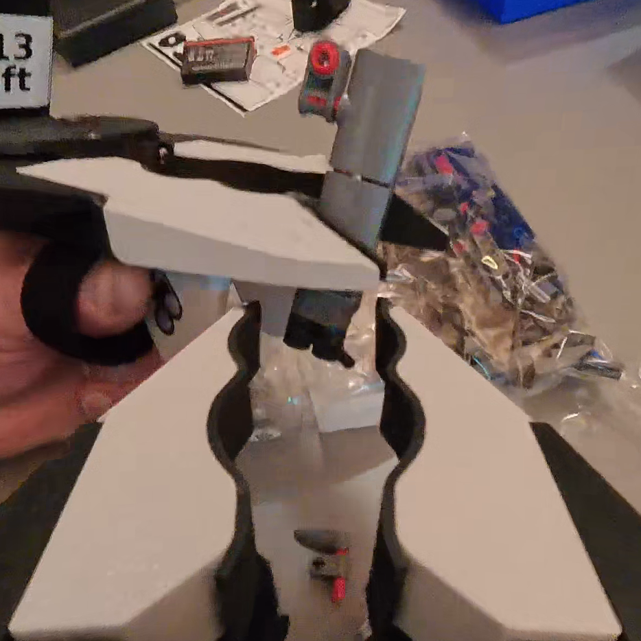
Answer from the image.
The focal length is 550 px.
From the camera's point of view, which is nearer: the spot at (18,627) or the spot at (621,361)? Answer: The spot at (18,627).
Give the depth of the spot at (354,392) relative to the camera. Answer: 23.3cm or so.
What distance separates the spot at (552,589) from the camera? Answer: About 6.5cm.
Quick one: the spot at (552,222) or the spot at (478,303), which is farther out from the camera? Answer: My answer is the spot at (552,222).
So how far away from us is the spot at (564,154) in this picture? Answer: Depth: 34.0cm.
